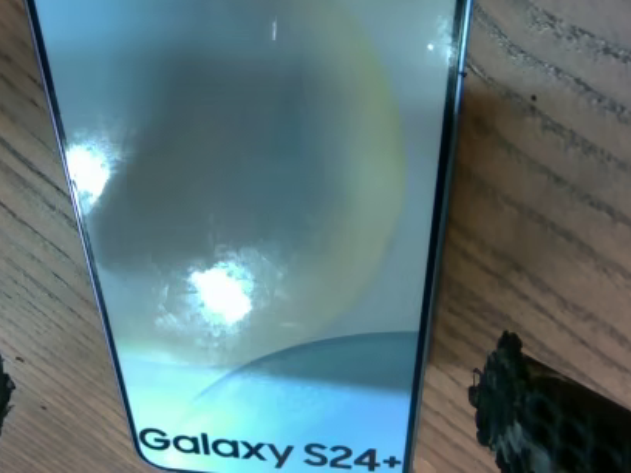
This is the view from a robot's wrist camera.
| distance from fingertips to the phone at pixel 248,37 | 6.1 cm |
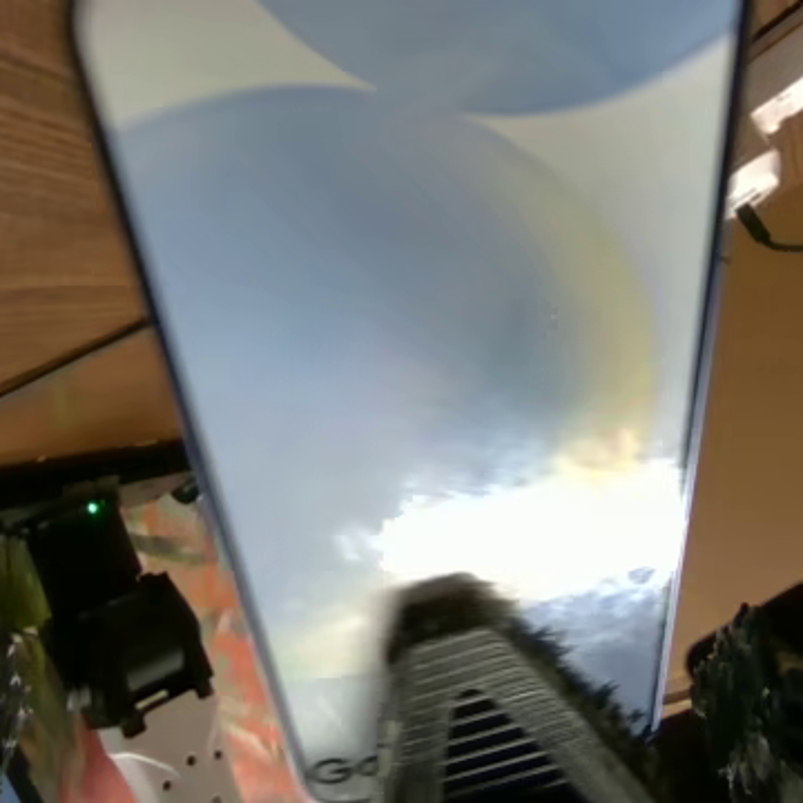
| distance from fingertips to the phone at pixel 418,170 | 6.2 cm |
